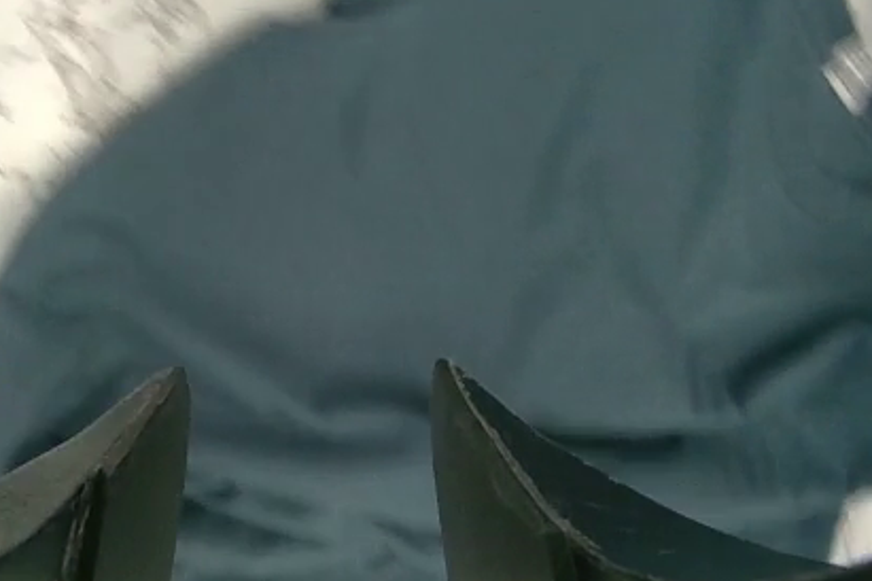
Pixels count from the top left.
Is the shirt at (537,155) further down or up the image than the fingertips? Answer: up
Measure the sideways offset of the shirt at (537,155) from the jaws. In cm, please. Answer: right 10.5
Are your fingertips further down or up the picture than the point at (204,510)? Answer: up
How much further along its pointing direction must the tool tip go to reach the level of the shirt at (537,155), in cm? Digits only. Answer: 20.9
